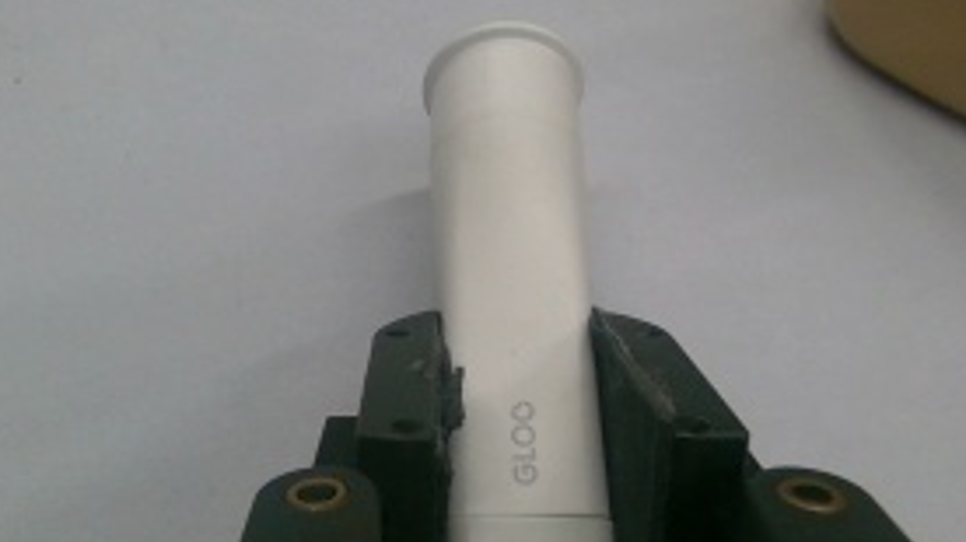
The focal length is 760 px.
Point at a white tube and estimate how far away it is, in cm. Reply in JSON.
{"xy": [516, 316], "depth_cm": 8.7}
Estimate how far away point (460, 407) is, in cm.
8.2
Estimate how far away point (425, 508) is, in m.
0.072
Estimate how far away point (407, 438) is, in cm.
7.0
